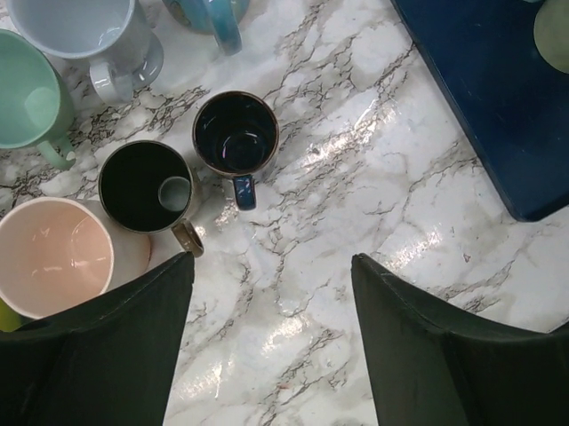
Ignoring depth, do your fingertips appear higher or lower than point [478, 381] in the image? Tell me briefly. In the image, the fingertips appear higher than point [478, 381].
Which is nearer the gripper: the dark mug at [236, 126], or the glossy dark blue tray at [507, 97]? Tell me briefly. That would be the dark mug.
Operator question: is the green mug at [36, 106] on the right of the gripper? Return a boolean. False
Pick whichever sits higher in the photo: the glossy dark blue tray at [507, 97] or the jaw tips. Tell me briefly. The glossy dark blue tray at [507, 97] is higher in the photo.
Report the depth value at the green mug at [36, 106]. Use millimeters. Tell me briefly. About 321 mm.
